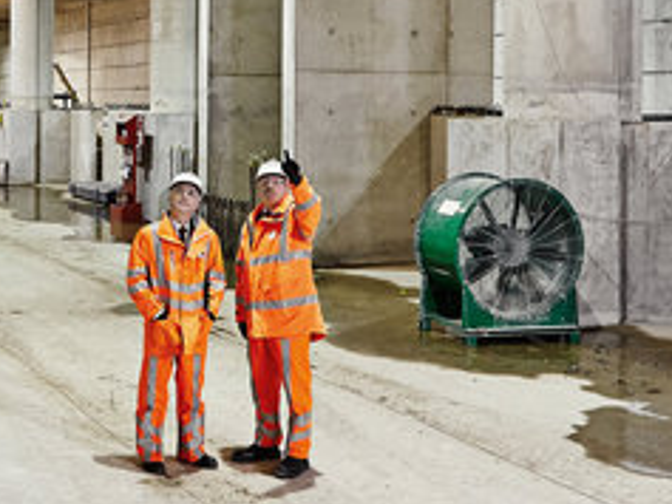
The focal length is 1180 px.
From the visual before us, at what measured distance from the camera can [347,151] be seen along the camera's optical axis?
15704mm

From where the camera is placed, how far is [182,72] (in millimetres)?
20833

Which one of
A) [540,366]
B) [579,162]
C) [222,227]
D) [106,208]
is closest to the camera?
[540,366]

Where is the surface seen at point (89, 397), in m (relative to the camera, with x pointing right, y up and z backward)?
(-1.72, -1.02, -8.19)

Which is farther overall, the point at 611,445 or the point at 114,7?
the point at 114,7

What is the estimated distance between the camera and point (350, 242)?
52.5ft

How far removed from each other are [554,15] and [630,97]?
42.8 inches

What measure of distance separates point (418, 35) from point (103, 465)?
10516 millimetres

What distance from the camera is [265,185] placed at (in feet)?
22.2

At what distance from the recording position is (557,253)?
437 inches

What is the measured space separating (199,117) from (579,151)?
23.5 feet

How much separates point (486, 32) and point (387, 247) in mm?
3239

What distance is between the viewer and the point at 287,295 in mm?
6698

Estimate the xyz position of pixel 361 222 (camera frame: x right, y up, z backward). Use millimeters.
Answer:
(304, 405, -16009)

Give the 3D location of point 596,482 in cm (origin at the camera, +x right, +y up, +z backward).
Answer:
(138, -125, -699)

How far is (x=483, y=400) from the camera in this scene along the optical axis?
29.1 feet

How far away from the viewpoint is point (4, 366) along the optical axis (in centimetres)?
890

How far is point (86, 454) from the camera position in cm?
678

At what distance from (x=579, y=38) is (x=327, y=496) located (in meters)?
6.96

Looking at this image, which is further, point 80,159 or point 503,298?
point 80,159

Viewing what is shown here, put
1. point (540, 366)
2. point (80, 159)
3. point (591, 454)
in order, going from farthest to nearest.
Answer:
point (80, 159), point (540, 366), point (591, 454)

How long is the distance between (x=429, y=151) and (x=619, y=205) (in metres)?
4.38

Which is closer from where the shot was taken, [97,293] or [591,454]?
[591,454]
